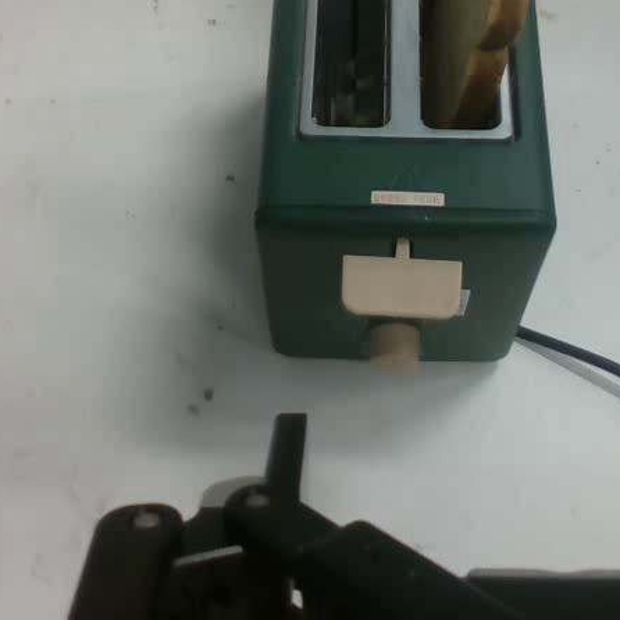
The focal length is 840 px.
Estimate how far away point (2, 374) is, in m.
0.489
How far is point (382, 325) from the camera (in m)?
0.427
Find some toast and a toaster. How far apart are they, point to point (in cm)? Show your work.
Toast: at (480, 24), depth ≈ 36.4 cm
Toaster: at (403, 260), depth ≈ 36.0 cm
Difference in the image plane ≈ 10.7 cm
Depth difference = 36.4 − 36.0 = 0.4 cm
Total distance = √(difference in the image plane² + depth difference²) = √(10.7² + 0.4²) = 10.7 cm
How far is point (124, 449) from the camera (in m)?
0.468
